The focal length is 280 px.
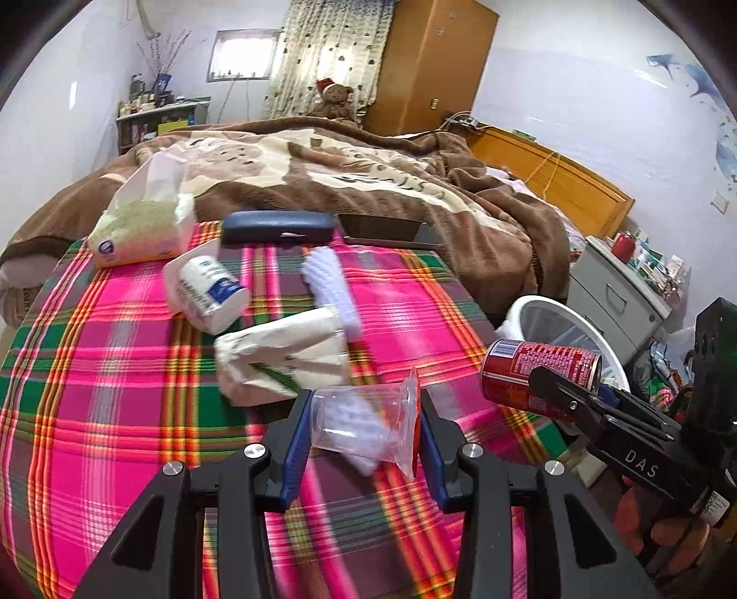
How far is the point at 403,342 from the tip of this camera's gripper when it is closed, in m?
0.133

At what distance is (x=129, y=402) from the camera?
15.0cm

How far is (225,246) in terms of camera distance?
30.8 centimetres

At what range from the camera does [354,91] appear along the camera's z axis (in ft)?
6.033

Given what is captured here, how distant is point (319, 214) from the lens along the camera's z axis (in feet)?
1.168

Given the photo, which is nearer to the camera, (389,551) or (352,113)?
(389,551)

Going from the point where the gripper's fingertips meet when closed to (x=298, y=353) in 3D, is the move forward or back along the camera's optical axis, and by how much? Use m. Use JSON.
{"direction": "forward", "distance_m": 0.039}

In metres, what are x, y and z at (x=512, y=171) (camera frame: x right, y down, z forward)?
(0.846, -0.876, 1.296)

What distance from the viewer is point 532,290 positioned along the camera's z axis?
29.59 inches

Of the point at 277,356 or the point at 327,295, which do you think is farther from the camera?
the point at 327,295

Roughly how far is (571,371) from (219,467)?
18.8 cm

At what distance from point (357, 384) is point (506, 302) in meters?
0.720

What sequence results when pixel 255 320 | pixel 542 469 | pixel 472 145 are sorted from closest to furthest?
pixel 542 469, pixel 255 320, pixel 472 145

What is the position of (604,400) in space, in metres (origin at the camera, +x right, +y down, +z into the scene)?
(0.174, 0.056, 0.146)

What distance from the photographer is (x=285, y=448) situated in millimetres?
81

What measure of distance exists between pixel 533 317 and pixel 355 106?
8.099ft

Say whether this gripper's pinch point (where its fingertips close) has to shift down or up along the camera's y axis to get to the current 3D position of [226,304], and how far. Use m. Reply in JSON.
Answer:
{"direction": "up", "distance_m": 0.049}

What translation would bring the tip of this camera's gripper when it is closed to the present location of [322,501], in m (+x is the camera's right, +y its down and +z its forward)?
(-0.026, 0.073, 0.016)

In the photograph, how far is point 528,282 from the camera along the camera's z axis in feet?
2.472

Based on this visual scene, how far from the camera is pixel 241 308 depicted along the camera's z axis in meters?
0.224

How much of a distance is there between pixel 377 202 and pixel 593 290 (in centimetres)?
76.6

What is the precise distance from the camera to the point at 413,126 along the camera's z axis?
1610 mm

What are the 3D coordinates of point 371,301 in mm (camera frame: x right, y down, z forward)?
(6, -23, 289)

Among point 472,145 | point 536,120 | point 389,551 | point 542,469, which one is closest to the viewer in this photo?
point 542,469

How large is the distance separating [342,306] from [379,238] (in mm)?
185

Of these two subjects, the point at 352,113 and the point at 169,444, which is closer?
the point at 169,444

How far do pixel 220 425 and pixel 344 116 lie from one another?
2.491 metres
